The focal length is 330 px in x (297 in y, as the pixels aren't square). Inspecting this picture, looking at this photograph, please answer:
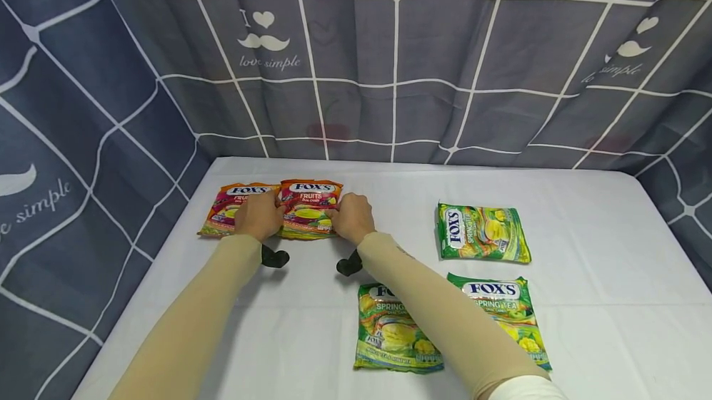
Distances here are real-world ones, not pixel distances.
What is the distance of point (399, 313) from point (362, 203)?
21.7 cm

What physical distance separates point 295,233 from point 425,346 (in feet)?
1.046

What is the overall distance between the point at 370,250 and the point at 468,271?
0.215 m

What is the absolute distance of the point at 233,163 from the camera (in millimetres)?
819

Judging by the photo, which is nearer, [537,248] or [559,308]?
[559,308]

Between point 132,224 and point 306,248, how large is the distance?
0.296 m

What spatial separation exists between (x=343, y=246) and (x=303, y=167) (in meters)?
0.254

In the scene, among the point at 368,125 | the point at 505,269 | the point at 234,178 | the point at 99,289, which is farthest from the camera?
the point at 234,178

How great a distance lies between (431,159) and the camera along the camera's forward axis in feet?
2.559

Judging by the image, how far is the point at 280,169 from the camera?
0.791 meters

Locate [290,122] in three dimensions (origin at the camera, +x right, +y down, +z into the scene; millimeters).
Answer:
(-141, -187, 715)

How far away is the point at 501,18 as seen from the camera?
481 mm

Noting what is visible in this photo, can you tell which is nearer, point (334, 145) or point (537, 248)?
point (537, 248)

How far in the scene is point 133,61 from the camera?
1.869 ft

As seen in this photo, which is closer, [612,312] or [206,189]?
[612,312]

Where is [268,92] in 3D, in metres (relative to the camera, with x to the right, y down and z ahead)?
(-0.174, -0.239, 0.657)

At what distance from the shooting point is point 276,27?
537mm

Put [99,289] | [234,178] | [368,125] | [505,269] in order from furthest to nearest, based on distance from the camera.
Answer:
1. [234,178]
2. [368,125]
3. [505,269]
4. [99,289]

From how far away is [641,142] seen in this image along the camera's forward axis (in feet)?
2.192

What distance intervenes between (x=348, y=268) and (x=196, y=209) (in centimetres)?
37.9

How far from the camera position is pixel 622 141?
2.241 ft

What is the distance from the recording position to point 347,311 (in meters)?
0.568

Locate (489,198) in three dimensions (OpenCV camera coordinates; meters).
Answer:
(0.290, -0.004, 0.698)
